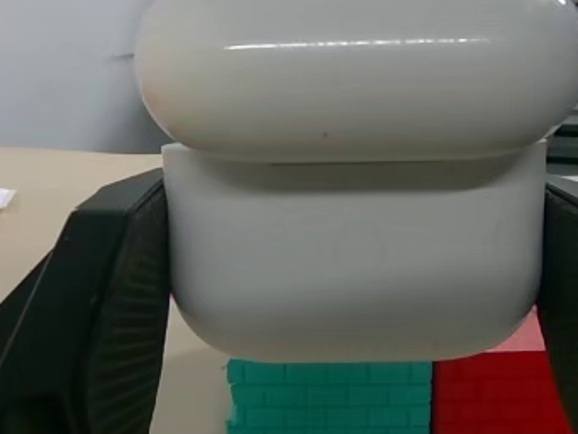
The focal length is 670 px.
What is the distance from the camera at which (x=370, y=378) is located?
0.793ft

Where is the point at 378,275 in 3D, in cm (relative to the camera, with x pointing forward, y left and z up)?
(8.4, -1.1, -0.7)

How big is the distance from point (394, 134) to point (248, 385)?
0.185 meters

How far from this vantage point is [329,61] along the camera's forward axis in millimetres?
72

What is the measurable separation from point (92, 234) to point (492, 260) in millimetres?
48

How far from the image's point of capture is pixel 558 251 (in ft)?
0.276

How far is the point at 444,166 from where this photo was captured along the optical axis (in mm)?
81

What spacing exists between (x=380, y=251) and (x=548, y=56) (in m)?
0.030

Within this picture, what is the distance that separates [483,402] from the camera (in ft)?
0.804

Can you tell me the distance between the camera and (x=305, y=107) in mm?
73

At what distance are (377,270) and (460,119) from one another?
22 mm

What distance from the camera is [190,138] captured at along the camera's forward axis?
0.255ft

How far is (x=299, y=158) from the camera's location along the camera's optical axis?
0.079 metres

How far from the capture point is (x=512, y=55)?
7.1 cm

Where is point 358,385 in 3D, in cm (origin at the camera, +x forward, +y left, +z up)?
(24.3, -2.4, -6.0)

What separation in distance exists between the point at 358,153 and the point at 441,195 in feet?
0.041

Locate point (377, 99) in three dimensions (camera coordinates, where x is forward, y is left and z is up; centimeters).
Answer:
(7.3, -1.0, 1.3)
